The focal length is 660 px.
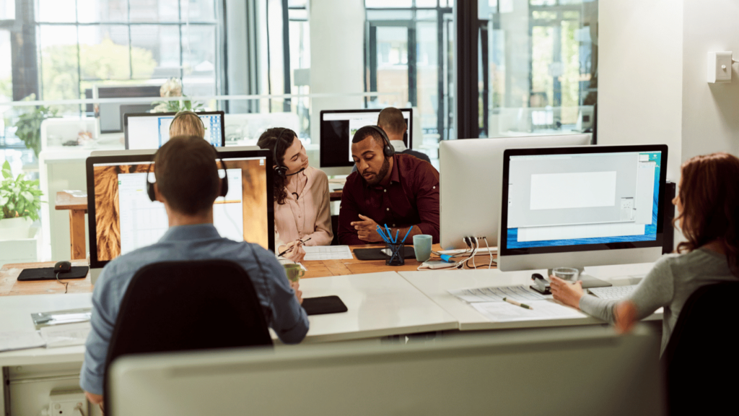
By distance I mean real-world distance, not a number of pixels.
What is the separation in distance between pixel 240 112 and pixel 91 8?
6.61ft

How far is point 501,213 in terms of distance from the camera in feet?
6.35

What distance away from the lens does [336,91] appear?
6.30 metres

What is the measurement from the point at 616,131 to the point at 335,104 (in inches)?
126

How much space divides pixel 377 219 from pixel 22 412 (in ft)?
5.22

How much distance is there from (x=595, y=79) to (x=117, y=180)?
368 cm

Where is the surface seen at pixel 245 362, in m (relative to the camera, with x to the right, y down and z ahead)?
(-0.09, 0.11, 0.48)

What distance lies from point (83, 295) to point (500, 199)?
138 cm

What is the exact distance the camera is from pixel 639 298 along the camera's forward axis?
5.08 ft

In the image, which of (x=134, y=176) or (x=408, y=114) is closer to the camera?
(x=134, y=176)

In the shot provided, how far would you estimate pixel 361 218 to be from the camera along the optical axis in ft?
8.55

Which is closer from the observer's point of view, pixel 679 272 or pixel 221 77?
pixel 679 272

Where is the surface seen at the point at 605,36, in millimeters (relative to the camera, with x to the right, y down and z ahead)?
(1300, -946, 3629)

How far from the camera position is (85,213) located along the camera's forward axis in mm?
3830

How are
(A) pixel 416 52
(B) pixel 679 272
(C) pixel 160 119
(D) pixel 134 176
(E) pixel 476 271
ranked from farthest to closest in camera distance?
(A) pixel 416 52 → (C) pixel 160 119 → (E) pixel 476 271 → (D) pixel 134 176 → (B) pixel 679 272

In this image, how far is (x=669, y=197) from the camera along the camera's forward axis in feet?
9.04

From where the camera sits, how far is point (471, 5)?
542 centimetres

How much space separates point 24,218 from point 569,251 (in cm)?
398

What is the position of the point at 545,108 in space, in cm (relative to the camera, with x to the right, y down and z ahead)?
(134, -75, 500)

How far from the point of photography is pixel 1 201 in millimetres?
4570

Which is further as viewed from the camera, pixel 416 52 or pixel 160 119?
pixel 416 52

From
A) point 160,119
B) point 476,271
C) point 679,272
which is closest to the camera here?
point 679,272

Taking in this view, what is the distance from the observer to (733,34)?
3115mm
